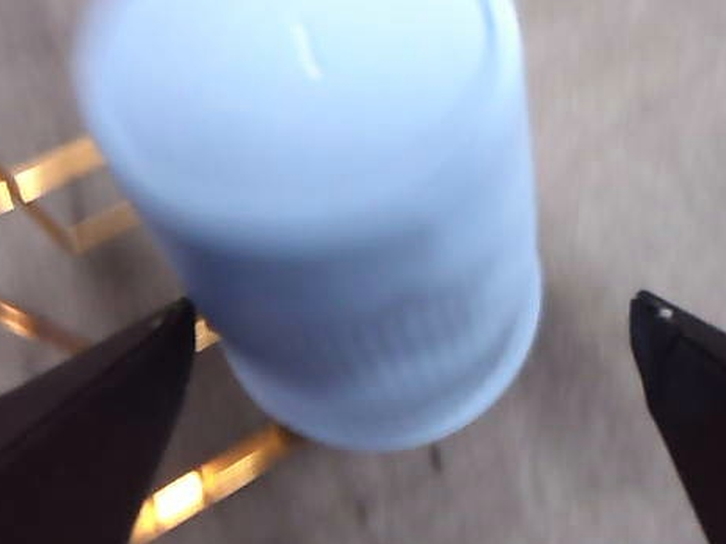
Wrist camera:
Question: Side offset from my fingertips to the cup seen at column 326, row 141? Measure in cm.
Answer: Best guess: 1.0 cm to the left.

